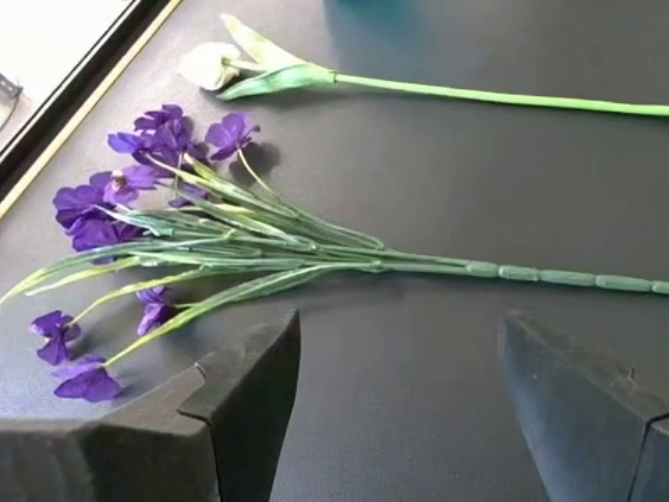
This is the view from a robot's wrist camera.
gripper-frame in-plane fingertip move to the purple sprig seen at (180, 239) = 11.6 centimetres to the left and 2.4 centimetres down.
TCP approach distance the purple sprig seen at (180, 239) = 14.9 centimetres.
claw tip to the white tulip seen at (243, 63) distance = 27.9 centimetres.
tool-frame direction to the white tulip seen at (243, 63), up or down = Up.
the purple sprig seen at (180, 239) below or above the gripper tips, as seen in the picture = Above.
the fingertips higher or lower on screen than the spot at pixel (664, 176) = Lower.
